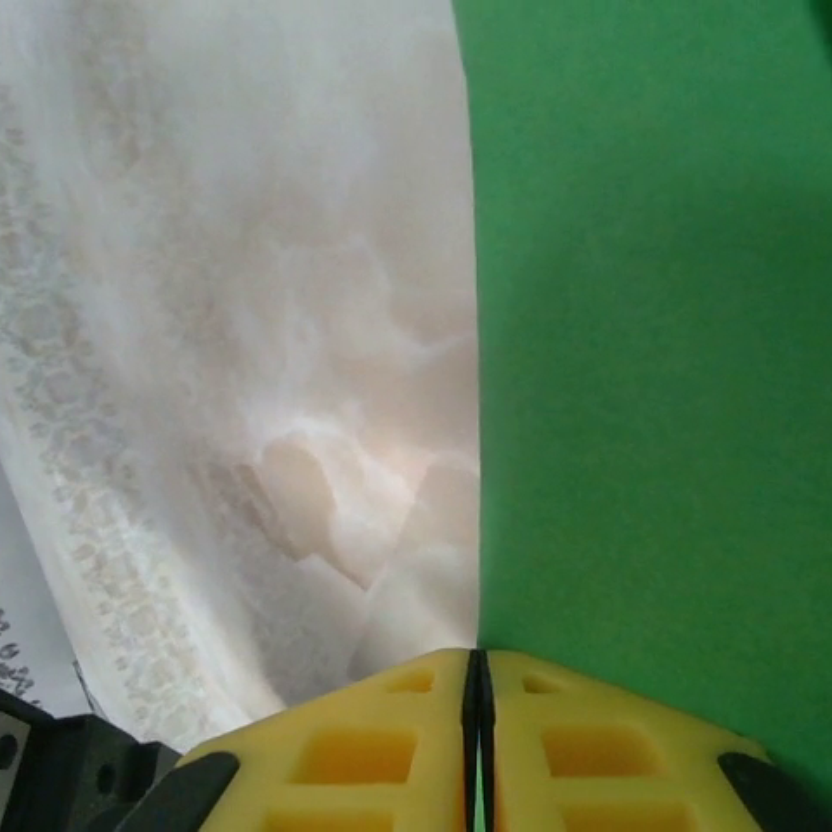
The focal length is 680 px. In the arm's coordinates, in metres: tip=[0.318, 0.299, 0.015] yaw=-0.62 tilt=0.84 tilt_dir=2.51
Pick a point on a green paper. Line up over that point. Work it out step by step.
Green paper: at (732, 529)
Spot straight below the gripper: (501, 667)
Error right in the picture ≈ 0.028 m
Error up in the picture ≈ 0.038 m
Picture right, in the arm's axes = (cos(yaw), sin(yaw)) = (cos(-0.62), sin(-0.62)) = (0.814, -0.581)
Picture up, in the arm's axes = (-sin(yaw), cos(yaw)) = (0.581, 0.814)
Move = error right * picture right + error up * picture up = 0.028 * (0.814, -0.581) + 0.038 * (0.581, 0.814) = (0.045, 0.015) m
New position = tip + move = (0.318, 0.299) + (0.045, 0.015) = (0.363, 0.314) m
Distance to move = sqrt(0.045^2 + 0.015^2) = 0.047 m
Lined up already (within 0.02 m)? 0.047 >= 0.02, so no
